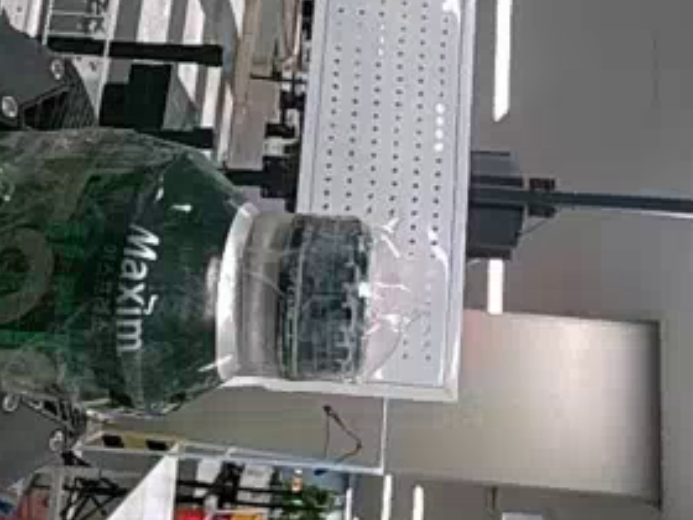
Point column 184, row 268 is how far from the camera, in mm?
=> Around 95 millimetres.
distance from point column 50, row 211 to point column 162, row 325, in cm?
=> Somewhere around 3.1 centimetres.
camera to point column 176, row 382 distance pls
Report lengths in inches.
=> Depth: 3.9 inches.
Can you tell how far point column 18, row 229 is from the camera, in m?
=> The camera is 0.096 metres from point column 18, row 229.
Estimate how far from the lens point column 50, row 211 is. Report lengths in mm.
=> The depth is 97 millimetres.
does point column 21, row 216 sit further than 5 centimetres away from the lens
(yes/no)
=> yes
